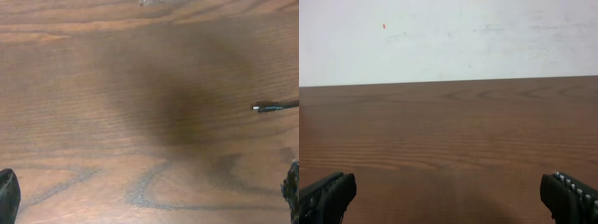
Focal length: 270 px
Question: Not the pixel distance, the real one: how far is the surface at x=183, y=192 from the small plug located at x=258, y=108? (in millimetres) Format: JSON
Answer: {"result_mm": 131}

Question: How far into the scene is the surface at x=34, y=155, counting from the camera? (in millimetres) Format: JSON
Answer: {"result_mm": 308}

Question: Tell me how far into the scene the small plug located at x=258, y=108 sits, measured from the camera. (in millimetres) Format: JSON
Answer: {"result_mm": 313}

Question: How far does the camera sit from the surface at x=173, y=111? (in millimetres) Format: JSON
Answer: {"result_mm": 318}

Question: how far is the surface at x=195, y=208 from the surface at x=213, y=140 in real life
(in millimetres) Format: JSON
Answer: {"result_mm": 76}

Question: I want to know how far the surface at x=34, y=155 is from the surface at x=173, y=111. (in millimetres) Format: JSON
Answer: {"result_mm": 169}

